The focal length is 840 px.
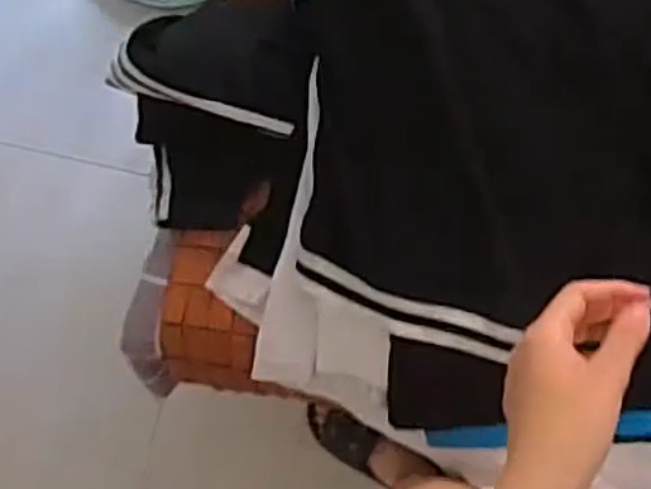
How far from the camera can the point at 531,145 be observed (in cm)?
73.5

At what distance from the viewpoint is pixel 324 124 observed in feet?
2.588

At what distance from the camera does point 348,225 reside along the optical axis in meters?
0.781

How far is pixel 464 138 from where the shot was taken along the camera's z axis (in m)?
0.743

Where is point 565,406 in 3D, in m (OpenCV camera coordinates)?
(0.122, 0.082, 0.415)

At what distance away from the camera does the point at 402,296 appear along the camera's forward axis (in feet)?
2.482

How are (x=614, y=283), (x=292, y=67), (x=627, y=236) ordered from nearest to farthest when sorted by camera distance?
(x=614, y=283), (x=627, y=236), (x=292, y=67)

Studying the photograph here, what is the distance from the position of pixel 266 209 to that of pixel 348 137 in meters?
0.121

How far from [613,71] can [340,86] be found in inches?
9.77

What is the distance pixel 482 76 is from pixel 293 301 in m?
0.280

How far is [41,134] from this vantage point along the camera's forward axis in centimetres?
141.9

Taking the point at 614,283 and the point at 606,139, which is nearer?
the point at 614,283

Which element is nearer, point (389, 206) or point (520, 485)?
point (520, 485)

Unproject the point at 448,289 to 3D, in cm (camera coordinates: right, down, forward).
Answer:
(11.2, 4.1, 74.6)

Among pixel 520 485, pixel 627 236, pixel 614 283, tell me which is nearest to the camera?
pixel 520 485

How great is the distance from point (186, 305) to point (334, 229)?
0.186 metres

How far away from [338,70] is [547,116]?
0.196 meters

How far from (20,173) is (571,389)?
3.917 feet

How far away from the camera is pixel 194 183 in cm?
87.9

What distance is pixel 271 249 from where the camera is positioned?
0.841 m

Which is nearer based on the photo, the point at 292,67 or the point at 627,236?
the point at 627,236

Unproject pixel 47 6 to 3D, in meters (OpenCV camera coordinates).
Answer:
(-0.452, -0.395, 1.452)

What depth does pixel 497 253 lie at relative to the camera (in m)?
0.737
